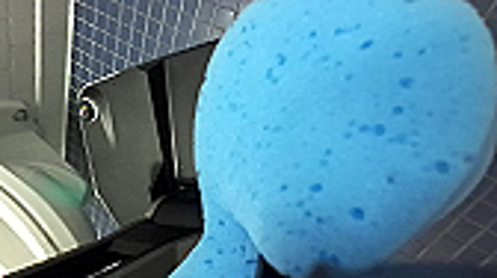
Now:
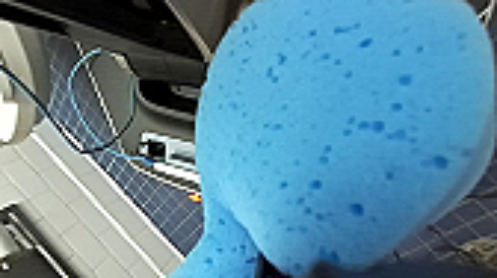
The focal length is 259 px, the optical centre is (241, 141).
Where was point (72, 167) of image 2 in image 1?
out of view
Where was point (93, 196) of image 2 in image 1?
out of view
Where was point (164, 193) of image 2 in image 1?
out of view
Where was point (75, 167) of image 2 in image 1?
out of view
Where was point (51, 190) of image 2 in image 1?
out of view
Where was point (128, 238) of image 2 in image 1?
out of view
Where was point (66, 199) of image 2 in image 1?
out of view
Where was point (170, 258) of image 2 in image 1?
out of view
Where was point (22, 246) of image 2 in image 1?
out of view
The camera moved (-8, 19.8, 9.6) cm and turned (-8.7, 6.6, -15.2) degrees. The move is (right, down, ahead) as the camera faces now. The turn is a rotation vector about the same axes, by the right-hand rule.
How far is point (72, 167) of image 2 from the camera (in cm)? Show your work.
In image 1: out of view, so can't triangulate
Depth ~ 99.0 cm
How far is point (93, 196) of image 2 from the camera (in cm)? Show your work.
In image 1: out of view, so can't triangulate
Depth ~ 97.3 cm
